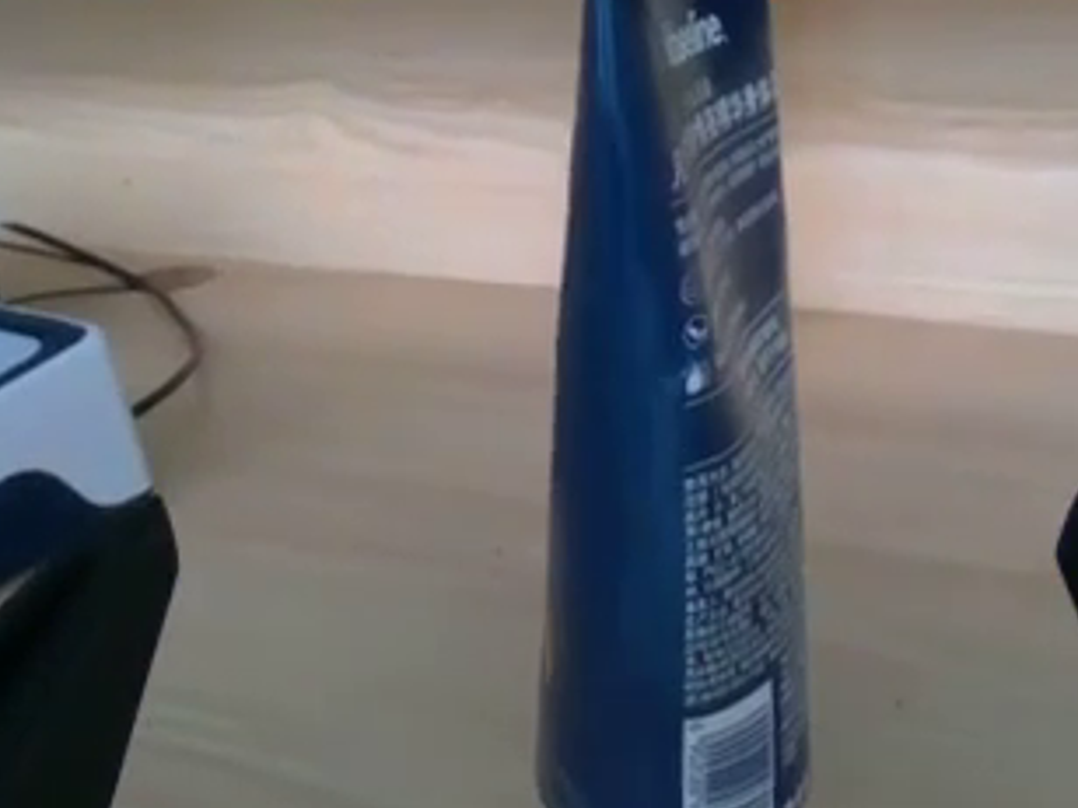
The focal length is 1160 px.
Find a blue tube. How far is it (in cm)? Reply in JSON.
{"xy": [677, 438], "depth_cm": 18.3}
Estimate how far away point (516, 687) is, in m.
0.341
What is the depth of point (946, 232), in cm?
53.5
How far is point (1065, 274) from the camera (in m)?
0.524
